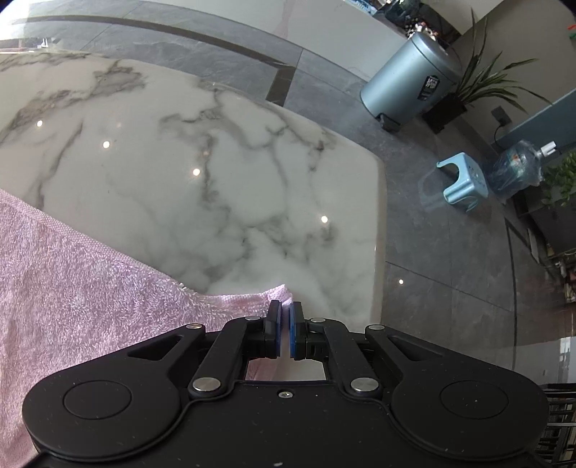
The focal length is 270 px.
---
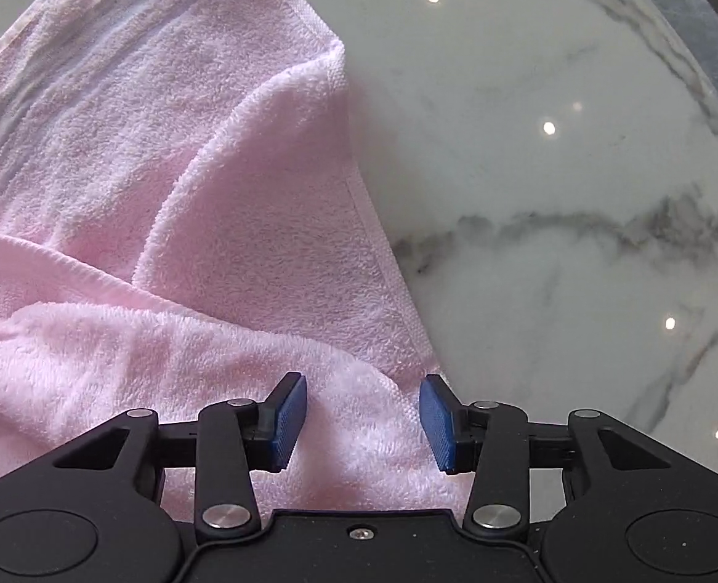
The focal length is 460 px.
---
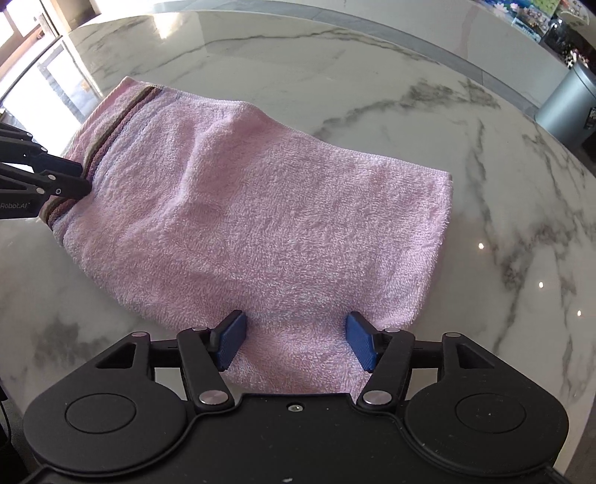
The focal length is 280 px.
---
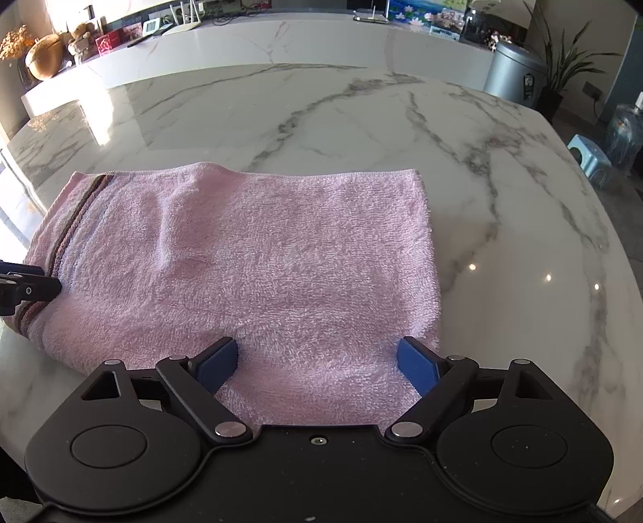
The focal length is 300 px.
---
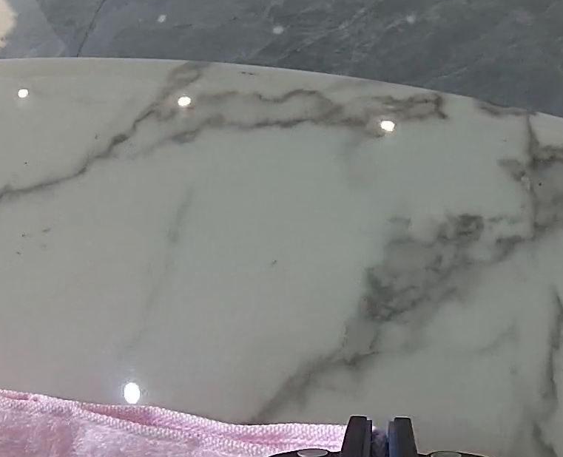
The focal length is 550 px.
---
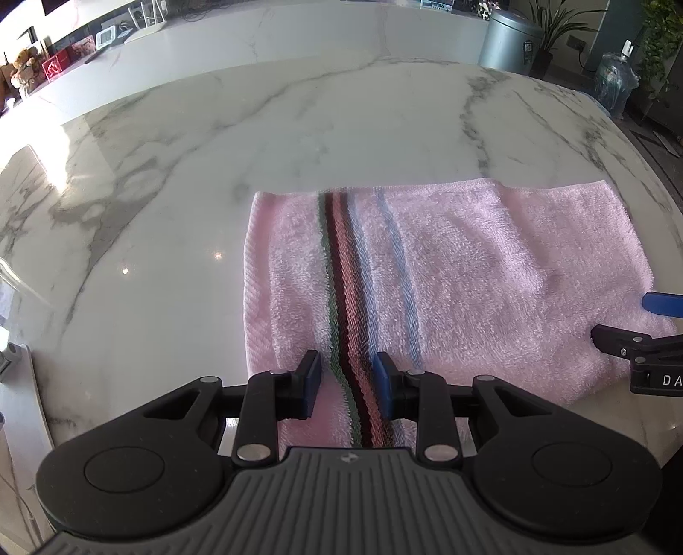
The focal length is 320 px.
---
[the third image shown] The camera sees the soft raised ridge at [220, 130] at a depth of 16.9cm.
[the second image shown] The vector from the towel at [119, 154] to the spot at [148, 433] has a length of 14.7cm.
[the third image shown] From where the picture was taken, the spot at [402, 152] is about 21.2cm away.
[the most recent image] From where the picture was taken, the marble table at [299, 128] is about 28.0cm away.
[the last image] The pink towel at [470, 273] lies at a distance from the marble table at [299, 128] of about 21.0cm.
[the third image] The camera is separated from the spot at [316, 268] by 14.8cm.
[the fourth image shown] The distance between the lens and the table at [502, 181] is 25.5cm.
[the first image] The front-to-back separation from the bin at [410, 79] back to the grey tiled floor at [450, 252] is 17.1cm.
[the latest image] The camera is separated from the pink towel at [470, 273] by 18.8cm.
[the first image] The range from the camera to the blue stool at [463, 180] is 96.4cm.
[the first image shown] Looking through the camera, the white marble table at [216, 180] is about 18.3cm away.
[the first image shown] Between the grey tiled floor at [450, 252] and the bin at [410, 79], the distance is 69.6cm.
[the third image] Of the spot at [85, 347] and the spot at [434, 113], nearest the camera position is the spot at [85, 347].
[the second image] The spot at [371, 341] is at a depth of 18.7cm.
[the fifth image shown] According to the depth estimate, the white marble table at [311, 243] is 23.9cm from the camera.
